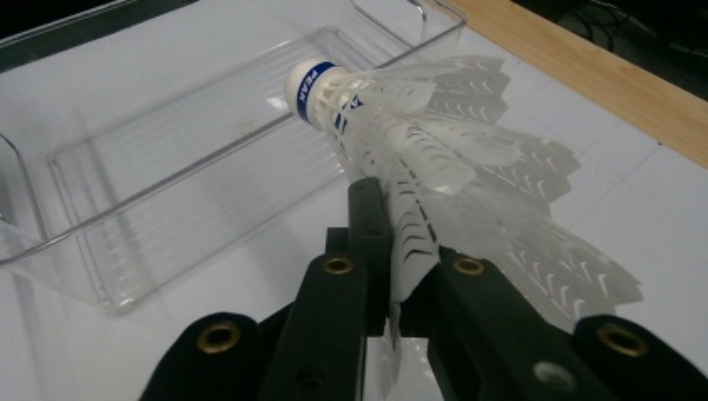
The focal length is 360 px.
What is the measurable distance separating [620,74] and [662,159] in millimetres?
113

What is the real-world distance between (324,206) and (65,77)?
0.27 m

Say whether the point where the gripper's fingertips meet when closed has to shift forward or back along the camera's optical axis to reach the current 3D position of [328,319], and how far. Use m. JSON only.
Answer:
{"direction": "back", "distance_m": 0.054}

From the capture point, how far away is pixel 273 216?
23.1cm

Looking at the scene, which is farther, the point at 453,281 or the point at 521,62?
the point at 521,62

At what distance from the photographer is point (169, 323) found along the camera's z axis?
19.7 centimetres

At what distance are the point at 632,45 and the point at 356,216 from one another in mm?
1717

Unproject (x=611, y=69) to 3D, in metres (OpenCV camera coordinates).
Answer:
(0.231, -0.117, 0.322)

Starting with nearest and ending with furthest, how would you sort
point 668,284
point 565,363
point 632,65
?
point 565,363 → point 668,284 → point 632,65

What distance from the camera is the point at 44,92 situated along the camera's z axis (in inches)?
11.94

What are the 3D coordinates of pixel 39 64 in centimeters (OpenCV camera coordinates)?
(-28.1, -12.2, 32.3)

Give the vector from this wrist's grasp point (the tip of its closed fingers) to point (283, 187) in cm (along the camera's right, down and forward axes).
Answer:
(-5.6, -1.5, 13.0)

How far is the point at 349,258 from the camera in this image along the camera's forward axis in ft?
0.25

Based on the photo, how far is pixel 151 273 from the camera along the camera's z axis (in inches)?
8.36

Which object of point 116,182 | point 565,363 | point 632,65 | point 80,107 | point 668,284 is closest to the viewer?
point 565,363

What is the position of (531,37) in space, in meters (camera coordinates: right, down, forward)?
(0.173, -0.158, 0.350)

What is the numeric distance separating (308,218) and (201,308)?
8.0cm

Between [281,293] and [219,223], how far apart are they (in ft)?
0.21

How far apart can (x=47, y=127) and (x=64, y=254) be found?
0.12 m

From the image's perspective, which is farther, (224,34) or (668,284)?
(224,34)

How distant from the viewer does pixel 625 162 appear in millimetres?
246

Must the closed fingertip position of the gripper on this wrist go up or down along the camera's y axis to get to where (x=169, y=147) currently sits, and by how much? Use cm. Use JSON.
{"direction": "up", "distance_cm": 4.5}

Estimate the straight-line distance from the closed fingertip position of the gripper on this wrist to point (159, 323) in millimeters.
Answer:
155

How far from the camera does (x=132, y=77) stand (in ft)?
1.02

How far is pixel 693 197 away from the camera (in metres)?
0.23

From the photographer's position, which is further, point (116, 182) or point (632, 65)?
point (632, 65)

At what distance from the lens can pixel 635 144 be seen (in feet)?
0.83
